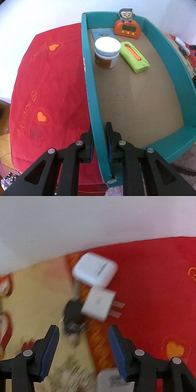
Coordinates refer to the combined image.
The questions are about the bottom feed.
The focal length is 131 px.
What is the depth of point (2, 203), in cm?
10.2
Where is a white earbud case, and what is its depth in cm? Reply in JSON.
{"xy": [95, 270], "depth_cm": 16.7}
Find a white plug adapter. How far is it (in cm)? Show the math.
Pixel: (99, 304)
Opposite edges: (92, 317), (104, 288)
Size in pixels = √((104 - 92)² + (317 - 288)²) = 31 px
True size ≈ 3.8 cm
Depth = focal length × true size / size in pixels = 131 × 3.8 / 31 = 16.1 cm
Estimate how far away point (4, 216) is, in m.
0.120
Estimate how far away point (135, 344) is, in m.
0.142
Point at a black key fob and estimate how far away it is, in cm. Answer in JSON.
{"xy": [73, 313], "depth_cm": 16.3}
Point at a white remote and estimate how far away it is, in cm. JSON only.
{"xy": [114, 391], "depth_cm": 11.5}
